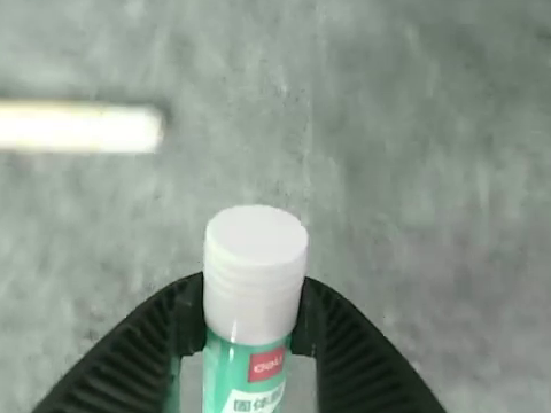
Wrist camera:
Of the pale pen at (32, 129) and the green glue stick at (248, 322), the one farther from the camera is the pale pen.
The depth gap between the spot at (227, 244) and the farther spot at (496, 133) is 3.9 cm.
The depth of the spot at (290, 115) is 14.4 cm.
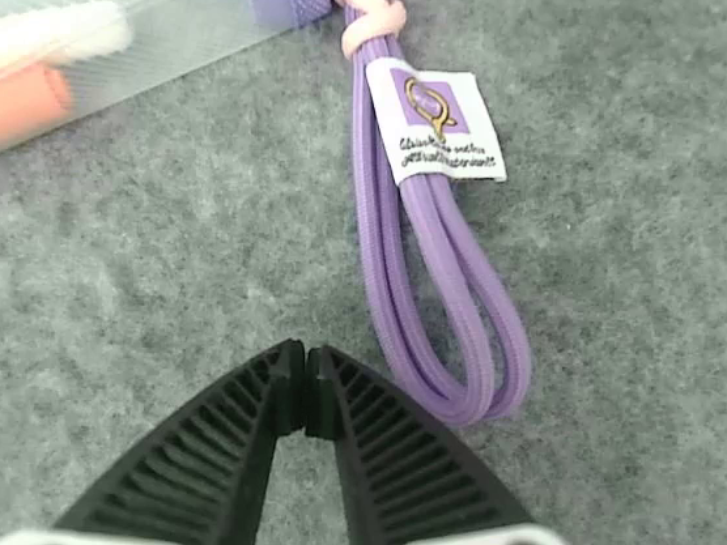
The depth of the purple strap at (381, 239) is 13.1 cm.
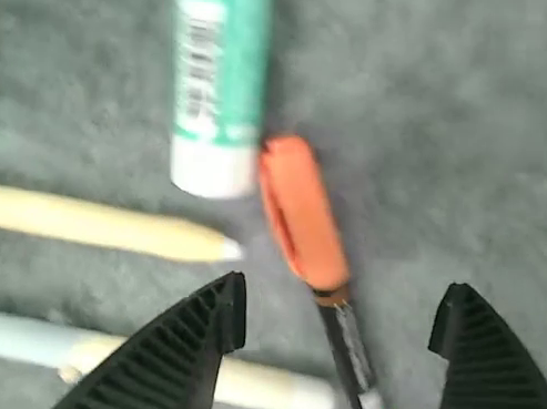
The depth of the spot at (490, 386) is 8.9 cm.
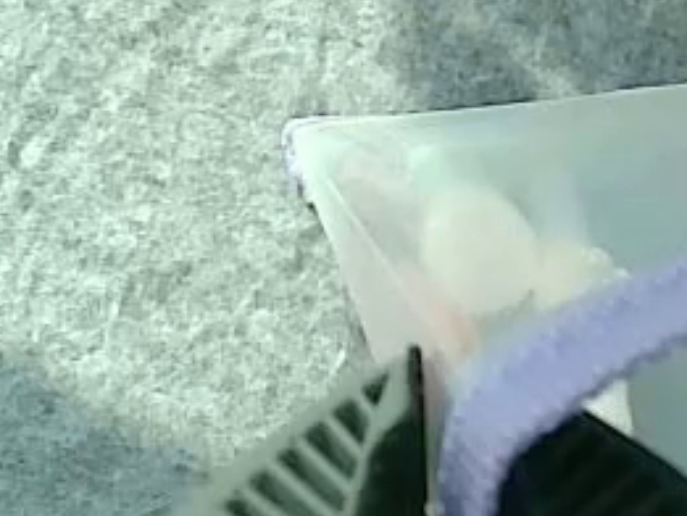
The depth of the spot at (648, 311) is 9.8 cm.
